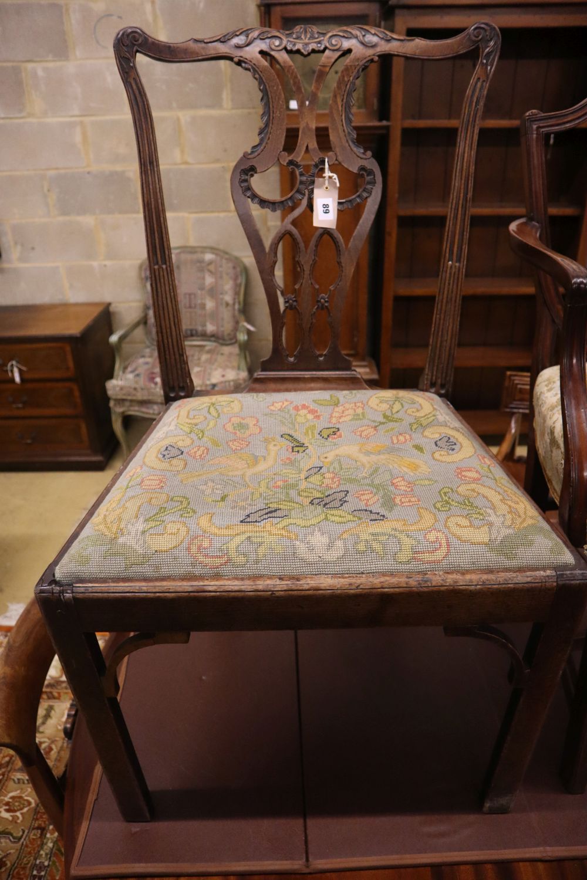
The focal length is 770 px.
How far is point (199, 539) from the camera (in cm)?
91.2
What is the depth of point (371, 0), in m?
1.888
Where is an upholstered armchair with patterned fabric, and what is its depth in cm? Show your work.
Pixel: (201, 335)
Edge pixels: (116, 436), (239, 260)
Size in pixels = √((239 - 116)² + (436 - 260)²) = 215 px
Physical size ≈ 69.0 cm
Distance from the camera = focal length · physical size / size in pixels = 770 · 69.0 / 215 = 247.1 cm
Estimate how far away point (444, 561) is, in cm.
89.3
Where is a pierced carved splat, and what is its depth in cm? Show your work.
Pixel: (299, 200)
Edge pixels: (294, 369), (315, 28)
Size in pixels = √((315 - 294)² + (369 - 28)²) = 342 px
Physical size ≈ 55.6 cm
Distance from the camera = focal length · physical size / size in pixels = 770 · 55.6 / 342 = 125.2 cm
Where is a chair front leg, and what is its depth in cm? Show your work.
Pixel: (95, 701)
Edge pixels: (49, 584), (142, 821)
Size in pixels = √((142 - 49)² + (821 - 584)²) = 255 px
Physical size ≈ 31.6 cm
Distance from the camera = focal length · physical size / size in pixels = 770 · 31.6 / 255 = 95.4 cm
